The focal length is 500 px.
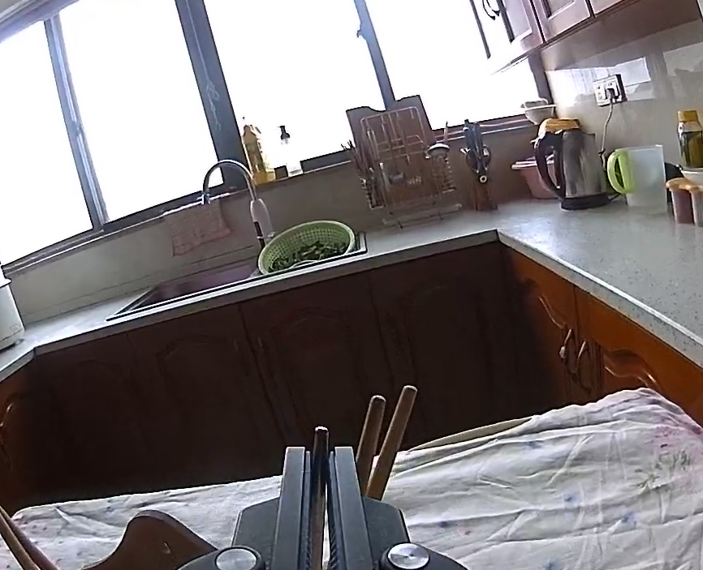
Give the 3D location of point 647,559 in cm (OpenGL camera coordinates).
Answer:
(21.7, -18.7, -27.2)

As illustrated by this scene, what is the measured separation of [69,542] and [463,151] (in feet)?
5.043

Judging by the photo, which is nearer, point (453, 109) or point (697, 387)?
point (697, 387)

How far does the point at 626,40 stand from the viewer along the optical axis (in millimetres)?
1167

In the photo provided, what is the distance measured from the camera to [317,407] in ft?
4.604

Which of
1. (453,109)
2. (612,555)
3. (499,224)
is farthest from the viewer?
(453,109)

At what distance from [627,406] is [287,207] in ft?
4.915

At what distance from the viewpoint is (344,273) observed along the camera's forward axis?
4.275 feet

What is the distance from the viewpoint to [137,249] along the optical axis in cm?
187.1

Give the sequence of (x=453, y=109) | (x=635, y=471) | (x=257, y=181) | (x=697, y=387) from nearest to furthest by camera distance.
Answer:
(x=635, y=471), (x=697, y=387), (x=257, y=181), (x=453, y=109)

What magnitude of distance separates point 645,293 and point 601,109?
3.887 ft

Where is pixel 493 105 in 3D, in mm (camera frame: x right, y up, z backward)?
(587, 739, -1905)

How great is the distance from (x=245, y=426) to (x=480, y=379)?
0.698 metres

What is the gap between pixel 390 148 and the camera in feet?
5.304

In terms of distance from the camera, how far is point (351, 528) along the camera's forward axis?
86 mm

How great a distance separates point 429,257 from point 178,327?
0.709 m

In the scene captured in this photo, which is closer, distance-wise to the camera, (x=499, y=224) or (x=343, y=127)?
(x=499, y=224)

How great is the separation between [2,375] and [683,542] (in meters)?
1.551

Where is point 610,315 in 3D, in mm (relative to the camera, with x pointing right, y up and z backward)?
(405, -38, -708)

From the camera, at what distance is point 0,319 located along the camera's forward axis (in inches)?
56.51

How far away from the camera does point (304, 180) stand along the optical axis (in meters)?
1.794

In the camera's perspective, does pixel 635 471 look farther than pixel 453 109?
No

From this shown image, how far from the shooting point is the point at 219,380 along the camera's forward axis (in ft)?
4.526
